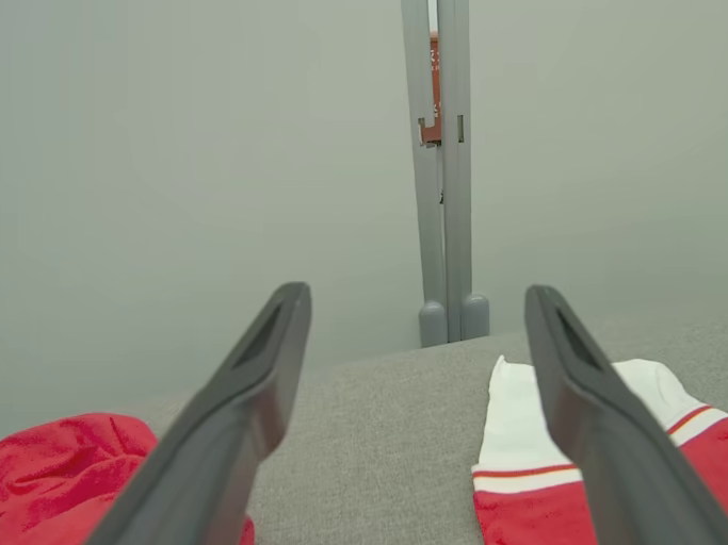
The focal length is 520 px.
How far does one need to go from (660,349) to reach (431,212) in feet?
1.20

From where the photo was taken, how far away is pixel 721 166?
2.401ft

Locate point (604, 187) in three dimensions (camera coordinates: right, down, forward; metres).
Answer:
(0.342, -0.121, 0.717)

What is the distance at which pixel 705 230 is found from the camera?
0.77m

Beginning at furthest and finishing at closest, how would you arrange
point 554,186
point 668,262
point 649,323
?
point 668,262 → point 554,186 → point 649,323

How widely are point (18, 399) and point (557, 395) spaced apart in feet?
2.63

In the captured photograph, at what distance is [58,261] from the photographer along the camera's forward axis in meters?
0.64

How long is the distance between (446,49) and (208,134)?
295mm

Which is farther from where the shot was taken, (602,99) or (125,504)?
(602,99)

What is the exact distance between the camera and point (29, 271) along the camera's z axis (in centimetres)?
63.9

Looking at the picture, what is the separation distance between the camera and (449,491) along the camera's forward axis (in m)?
0.29

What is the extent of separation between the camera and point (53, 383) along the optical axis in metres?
0.70

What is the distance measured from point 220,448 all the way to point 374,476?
0.834 feet

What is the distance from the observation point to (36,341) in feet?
2.22

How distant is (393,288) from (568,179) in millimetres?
286

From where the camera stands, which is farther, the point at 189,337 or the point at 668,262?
the point at 668,262

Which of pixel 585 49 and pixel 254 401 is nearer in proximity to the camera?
pixel 254 401

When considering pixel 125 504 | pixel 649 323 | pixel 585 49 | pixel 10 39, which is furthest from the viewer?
pixel 585 49

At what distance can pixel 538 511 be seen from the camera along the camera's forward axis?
0.26 meters

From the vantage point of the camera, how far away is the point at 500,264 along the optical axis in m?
0.74

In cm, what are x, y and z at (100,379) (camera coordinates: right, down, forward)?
(-34.8, 14.2, 71.3)

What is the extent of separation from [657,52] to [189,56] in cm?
57.5

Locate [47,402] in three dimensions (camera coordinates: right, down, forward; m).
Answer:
(-0.419, 0.173, 0.713)
